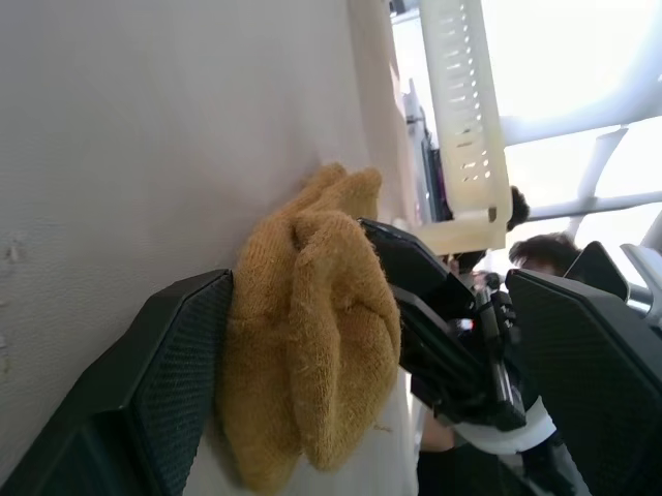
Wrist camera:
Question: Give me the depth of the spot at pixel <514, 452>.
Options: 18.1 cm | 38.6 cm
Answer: 18.1 cm

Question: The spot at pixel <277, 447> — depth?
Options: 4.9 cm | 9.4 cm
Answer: 9.4 cm

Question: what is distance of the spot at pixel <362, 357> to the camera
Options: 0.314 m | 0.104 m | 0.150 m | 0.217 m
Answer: 0.104 m

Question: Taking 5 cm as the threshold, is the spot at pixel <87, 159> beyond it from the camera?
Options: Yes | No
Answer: Yes

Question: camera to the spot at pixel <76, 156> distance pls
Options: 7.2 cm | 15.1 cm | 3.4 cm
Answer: 7.2 cm

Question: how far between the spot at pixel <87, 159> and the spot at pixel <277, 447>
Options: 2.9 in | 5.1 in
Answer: 2.9 in

